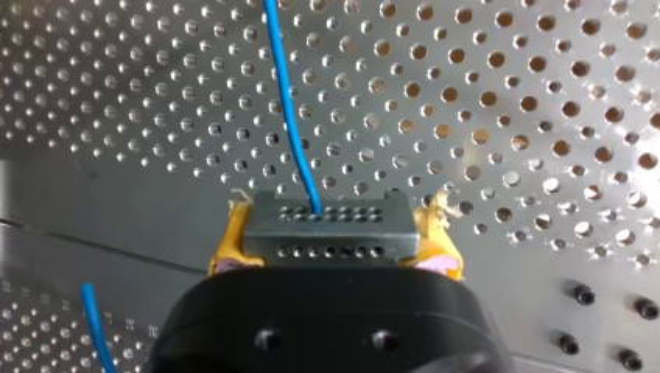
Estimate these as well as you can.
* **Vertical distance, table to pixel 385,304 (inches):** 7.5
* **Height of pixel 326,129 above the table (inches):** 0.0
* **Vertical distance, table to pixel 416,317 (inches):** 7.5
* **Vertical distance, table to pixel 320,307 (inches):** 7.6
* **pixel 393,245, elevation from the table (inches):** 6.3
